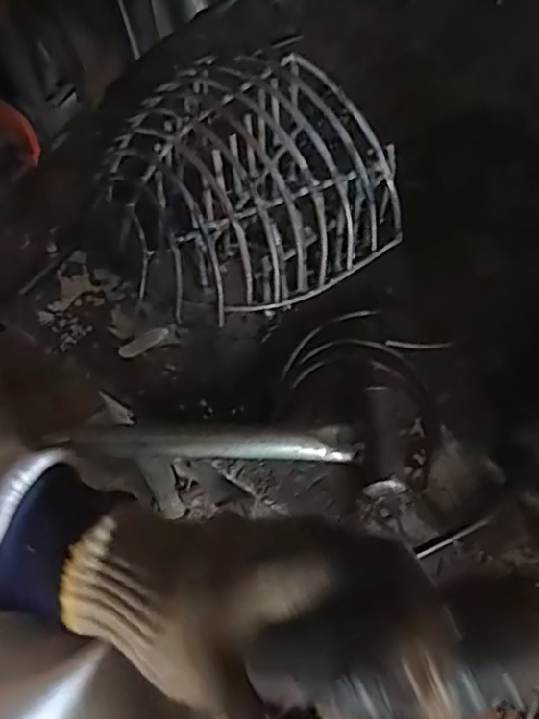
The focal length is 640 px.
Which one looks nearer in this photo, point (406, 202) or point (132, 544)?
point (132, 544)

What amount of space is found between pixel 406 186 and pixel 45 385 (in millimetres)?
346

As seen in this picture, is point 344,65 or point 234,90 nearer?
point 234,90

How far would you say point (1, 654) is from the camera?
0.271m

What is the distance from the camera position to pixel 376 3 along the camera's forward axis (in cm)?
64.4

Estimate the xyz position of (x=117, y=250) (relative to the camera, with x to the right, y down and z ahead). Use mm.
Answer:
(-110, -81, 458)

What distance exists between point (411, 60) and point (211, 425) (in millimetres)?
468

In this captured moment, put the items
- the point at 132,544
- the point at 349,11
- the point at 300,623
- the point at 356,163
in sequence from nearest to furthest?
the point at 300,623 → the point at 132,544 → the point at 356,163 → the point at 349,11

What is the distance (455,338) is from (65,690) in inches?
13.93

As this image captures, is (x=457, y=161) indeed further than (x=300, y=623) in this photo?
Yes

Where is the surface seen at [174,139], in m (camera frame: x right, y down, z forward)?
(-0.067, -0.154, 0.437)

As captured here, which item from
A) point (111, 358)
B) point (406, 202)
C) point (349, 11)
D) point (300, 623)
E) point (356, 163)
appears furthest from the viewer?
point (349, 11)

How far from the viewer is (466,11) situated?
0.658m

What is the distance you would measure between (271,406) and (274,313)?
82mm

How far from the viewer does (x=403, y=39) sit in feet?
2.184

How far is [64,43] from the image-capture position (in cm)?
112.8

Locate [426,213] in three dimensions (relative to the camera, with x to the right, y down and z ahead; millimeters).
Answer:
(136, -130, 562)

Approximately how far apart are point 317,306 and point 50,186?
26.0 cm

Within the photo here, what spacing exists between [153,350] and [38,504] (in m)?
0.221

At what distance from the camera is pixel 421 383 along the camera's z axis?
48.5 centimetres

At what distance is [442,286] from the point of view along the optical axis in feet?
1.730

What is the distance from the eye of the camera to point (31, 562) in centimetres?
27.8

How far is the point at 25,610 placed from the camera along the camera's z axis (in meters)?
0.295
